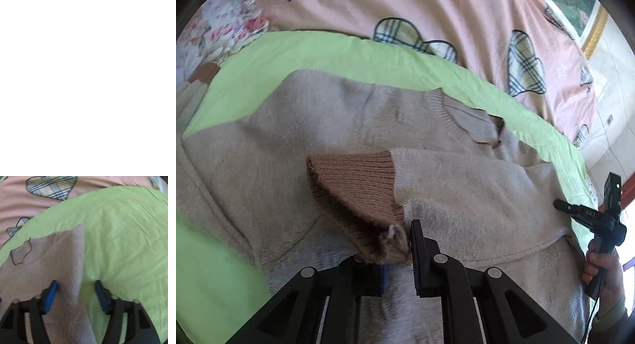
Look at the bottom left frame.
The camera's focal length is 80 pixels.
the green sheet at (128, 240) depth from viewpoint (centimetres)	12.8
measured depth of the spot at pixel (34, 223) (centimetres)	26.3
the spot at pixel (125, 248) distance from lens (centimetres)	12.4
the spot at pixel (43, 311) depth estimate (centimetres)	5.8
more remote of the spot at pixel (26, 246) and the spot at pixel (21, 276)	spot at pixel (26, 246)
